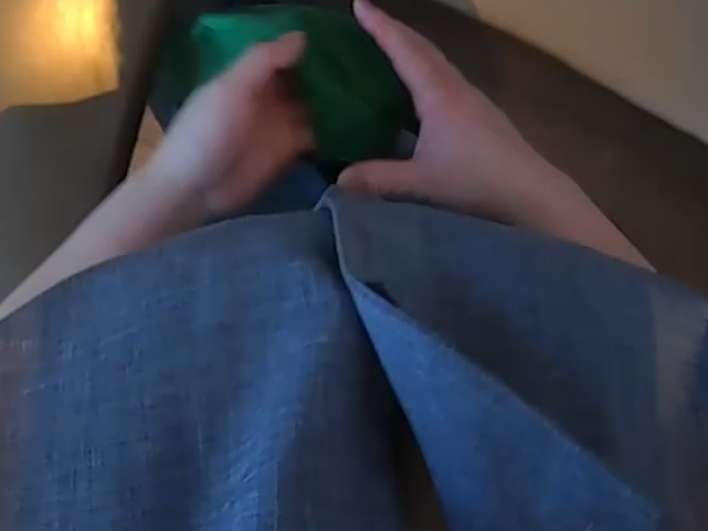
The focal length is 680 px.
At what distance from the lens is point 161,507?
171mm

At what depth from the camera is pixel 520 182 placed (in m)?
0.378

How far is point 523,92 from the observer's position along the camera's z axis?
1347 millimetres

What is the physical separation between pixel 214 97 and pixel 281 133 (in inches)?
2.16

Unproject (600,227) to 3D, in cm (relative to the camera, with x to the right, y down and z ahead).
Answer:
(14.6, -2.2, 38.1)

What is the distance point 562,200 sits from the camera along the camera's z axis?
38.0cm

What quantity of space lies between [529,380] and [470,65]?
1.193m

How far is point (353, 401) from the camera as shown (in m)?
0.191

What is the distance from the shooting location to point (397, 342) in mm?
187

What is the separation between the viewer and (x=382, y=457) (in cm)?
19.1

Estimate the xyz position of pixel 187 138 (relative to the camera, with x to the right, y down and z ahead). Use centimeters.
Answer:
(-8.7, -6.8, 35.1)

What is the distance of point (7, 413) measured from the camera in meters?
0.188

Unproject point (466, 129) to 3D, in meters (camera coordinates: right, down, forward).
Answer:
(0.065, -0.075, 0.376)

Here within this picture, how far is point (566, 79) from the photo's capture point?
4.507 feet
